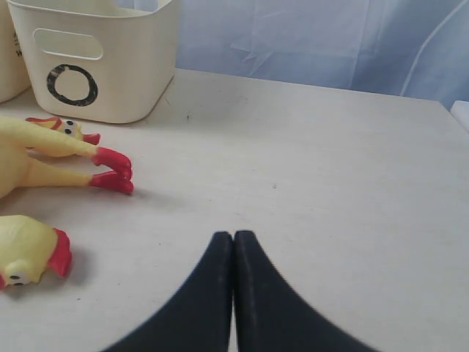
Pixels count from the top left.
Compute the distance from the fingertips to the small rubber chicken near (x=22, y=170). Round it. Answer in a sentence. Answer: Measured at the fingertips, my distance to the small rubber chicken near (x=22, y=170) is 31 cm.
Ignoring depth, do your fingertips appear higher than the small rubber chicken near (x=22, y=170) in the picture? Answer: No.
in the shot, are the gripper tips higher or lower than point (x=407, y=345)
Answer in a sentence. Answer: In the shot, the gripper tips appear higher than point (x=407, y=345).
